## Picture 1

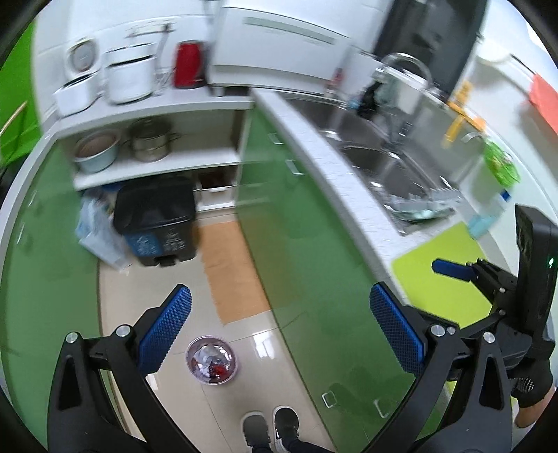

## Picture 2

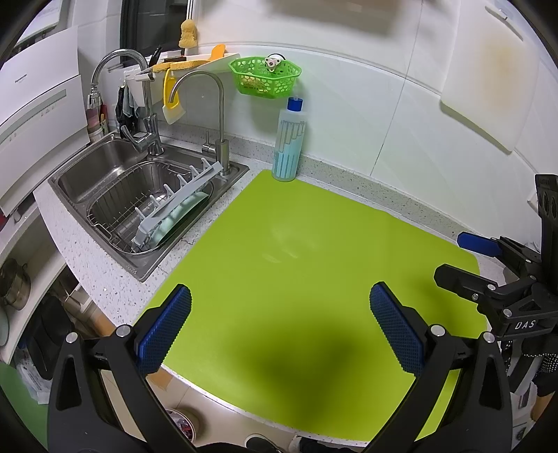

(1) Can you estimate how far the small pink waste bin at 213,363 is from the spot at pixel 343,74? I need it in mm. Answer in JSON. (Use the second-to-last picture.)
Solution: {"estimate_mm": 1606}
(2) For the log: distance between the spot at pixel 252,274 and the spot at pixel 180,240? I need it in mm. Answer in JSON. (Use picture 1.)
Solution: {"estimate_mm": 435}
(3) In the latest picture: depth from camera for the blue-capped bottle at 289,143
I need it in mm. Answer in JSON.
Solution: {"estimate_mm": 462}
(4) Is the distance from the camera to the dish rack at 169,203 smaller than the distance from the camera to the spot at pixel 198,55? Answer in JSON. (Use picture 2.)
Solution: {"estimate": true}
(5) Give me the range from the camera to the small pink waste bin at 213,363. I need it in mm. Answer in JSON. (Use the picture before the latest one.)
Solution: {"estimate_mm": 777}
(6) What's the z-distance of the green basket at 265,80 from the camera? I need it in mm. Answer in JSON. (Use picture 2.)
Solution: {"estimate_mm": 350}
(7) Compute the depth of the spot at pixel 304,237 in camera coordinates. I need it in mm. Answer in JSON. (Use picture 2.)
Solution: {"estimate_mm": 421}
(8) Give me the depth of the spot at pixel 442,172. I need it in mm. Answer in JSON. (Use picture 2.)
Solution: {"estimate_mm": 397}
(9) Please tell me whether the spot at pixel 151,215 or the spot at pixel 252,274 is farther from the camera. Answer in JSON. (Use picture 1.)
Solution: {"estimate": "spot at pixel 252,274"}
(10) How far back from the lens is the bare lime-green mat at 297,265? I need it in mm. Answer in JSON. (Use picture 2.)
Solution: {"estimate_mm": 375}
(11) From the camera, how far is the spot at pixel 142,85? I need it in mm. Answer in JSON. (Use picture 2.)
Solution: {"estimate_mm": 425}
